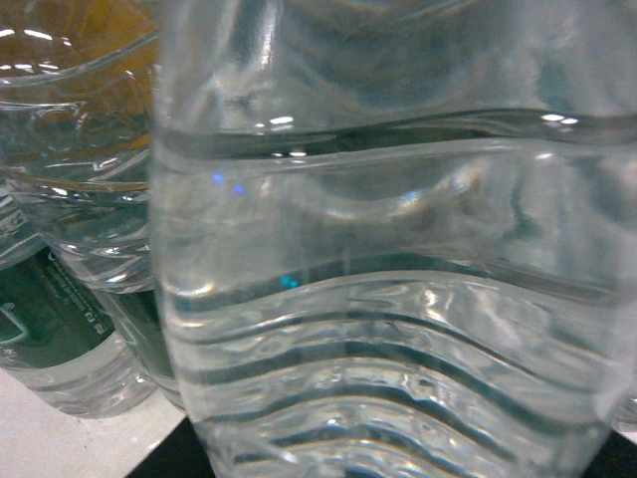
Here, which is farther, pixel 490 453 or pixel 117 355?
pixel 117 355

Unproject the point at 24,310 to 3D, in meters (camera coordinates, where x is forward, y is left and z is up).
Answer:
(0.138, 0.105, -0.021)

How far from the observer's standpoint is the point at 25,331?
0.474ft

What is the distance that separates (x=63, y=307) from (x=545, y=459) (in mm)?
156

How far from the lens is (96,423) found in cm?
21.1

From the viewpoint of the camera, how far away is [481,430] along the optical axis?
0.081 metres

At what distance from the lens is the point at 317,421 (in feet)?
0.284

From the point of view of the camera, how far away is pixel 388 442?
0.080 meters

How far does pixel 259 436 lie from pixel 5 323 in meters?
0.123

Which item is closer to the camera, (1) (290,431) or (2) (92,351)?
(1) (290,431)

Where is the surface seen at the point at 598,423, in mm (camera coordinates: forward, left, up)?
(122, -84, -54)

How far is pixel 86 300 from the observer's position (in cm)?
15.1

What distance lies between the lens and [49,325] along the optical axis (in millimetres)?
146

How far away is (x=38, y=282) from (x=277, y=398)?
10.2 cm

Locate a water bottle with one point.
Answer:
(398, 299)

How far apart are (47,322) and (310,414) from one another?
0.373 feet

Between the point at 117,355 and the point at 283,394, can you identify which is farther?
the point at 117,355

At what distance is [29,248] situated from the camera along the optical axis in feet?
0.410
